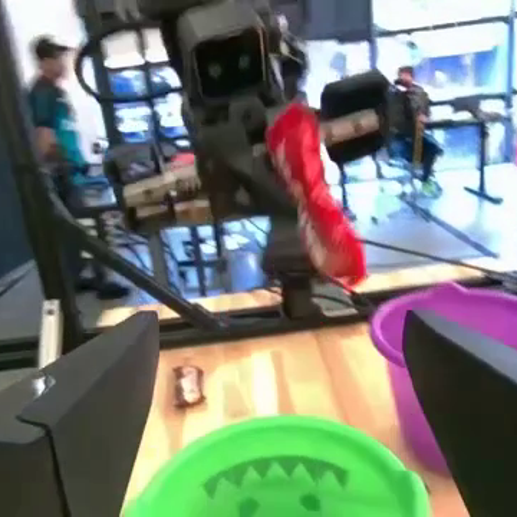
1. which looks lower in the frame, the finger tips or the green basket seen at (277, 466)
The green basket seen at (277, 466) is lower in the frame.
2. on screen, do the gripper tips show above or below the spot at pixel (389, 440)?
In the image, the gripper tips are above the spot at pixel (389, 440).
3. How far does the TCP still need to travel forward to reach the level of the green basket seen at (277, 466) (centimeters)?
16.4 cm or so.
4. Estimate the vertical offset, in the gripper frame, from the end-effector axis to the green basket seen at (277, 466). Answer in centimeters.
Shift 20.2 cm down.
